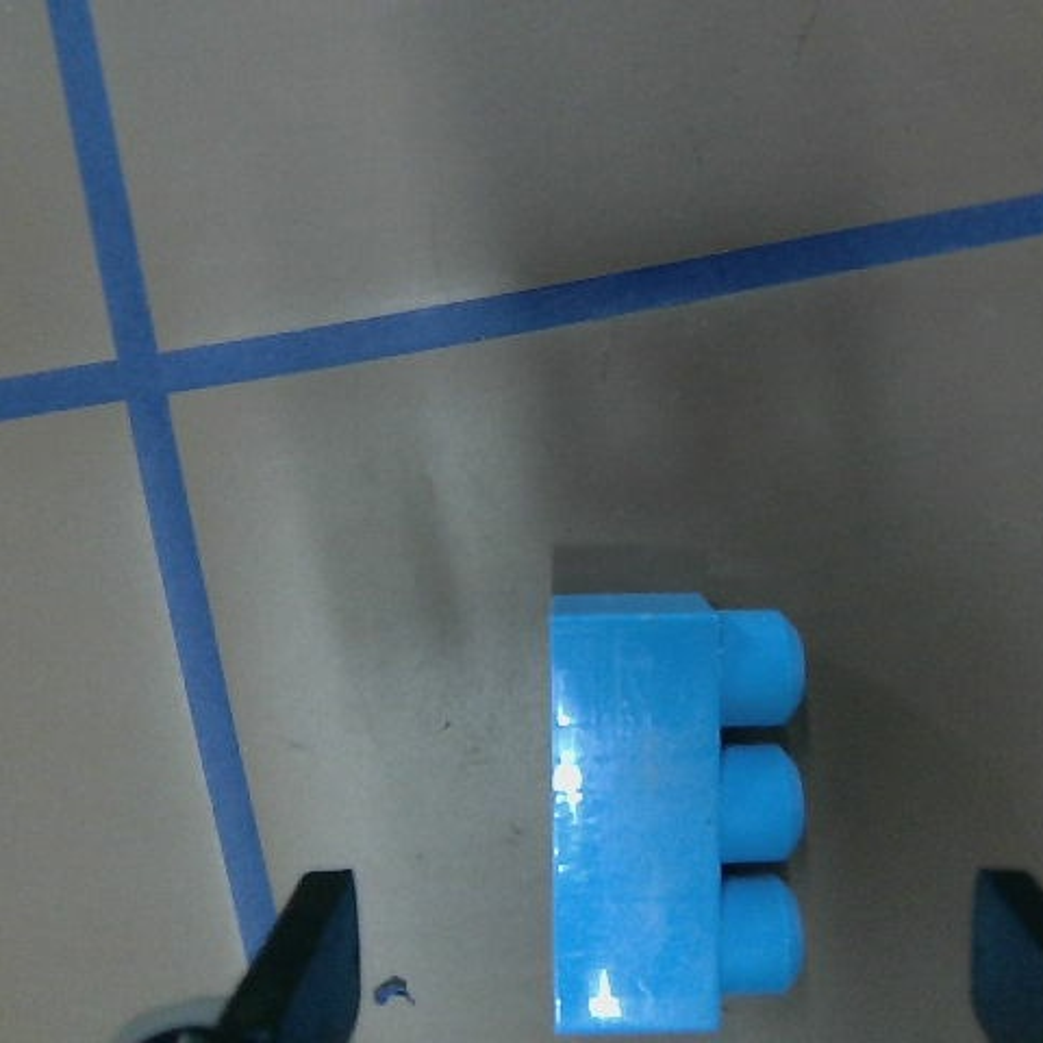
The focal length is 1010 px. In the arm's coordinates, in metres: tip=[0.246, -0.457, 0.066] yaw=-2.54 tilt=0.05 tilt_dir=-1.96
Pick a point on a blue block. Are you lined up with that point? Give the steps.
Blue block: pixel (644, 835)
Spot straight below the gripper: (650, 800)
Offset right in the picture ≈ -0.001 m
Offset up in the picture ≈ -0.007 m
Picture right, in the arm's axes = (cos(yaw), sin(yaw)) = (cos(-2.54), sin(-2.54)) = (-0.824, -0.566)
Picture up, in the arm's axes = (-sin(yaw), cos(yaw)) = (0.566, -0.824)
Move = offset right × picture right + offset up × picture up = -0.001 × (-0.824, -0.566) + (-0.007) × (0.566, -0.824) = (-0.003, 0.006) m
New position = tip + move = (0.246, -0.457) + (-0.003, 0.006) = (0.243, -0.451) m
Length of the move = √((-0.003)² + 0.006²) = 0.007 m
Lined up (within 0.02 m)? 0.007 < 0.02, so yes
